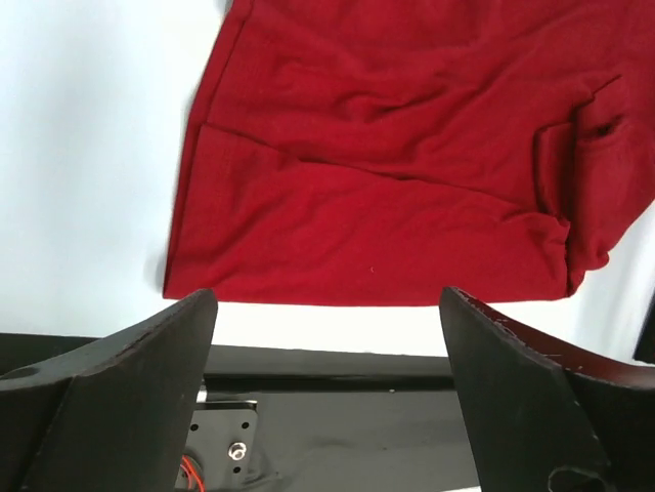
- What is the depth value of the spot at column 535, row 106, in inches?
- 15.2 in.
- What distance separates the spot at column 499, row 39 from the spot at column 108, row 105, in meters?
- 0.325 m.
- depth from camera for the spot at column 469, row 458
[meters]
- 0.441 m.
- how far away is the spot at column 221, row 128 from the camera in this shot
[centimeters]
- 27.8 cm.
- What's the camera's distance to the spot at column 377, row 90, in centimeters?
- 31.8 cm.
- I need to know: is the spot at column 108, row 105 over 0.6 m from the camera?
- Nope.
